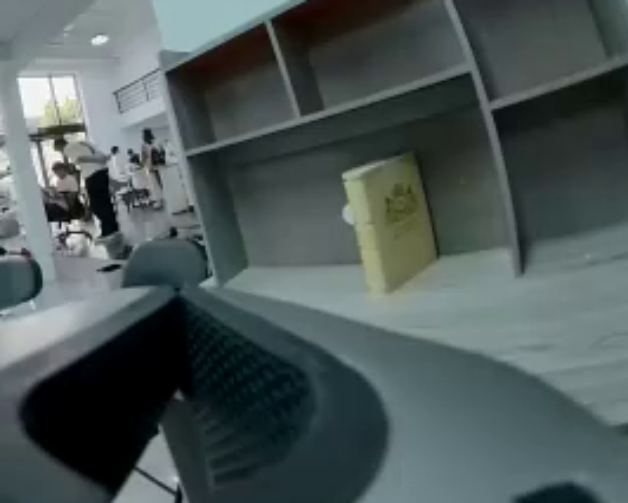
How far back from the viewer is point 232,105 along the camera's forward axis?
2.646 feet

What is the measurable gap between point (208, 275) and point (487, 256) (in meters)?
0.682

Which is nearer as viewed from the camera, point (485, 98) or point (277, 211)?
point (485, 98)

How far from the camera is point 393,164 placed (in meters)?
0.659

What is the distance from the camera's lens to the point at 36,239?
3231mm

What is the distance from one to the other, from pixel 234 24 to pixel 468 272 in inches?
28.26

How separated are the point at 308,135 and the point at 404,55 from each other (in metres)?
0.263

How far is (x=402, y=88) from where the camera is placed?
55.2 centimetres

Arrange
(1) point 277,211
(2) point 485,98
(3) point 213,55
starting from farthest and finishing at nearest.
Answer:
(1) point 277,211, (3) point 213,55, (2) point 485,98

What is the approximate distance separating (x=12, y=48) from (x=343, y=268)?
160.02 inches

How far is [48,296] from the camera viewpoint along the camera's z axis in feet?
9.476

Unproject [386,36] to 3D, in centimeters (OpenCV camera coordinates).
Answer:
(16.3, -39.0, 62.7)

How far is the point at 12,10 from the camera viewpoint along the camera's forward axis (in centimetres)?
187.7

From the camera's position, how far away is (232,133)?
33.03 inches

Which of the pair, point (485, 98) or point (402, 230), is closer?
point (485, 98)

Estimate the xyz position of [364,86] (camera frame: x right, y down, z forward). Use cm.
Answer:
(11.6, -31.4, 68.4)

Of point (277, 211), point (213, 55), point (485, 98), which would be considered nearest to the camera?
point (485, 98)

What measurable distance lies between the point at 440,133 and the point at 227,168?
19.72 inches

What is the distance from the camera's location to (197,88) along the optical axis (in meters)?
0.788

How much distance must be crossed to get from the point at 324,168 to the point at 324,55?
0.802 ft

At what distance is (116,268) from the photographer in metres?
2.621

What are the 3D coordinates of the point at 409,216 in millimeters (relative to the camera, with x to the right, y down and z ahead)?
(176, -59, 701)
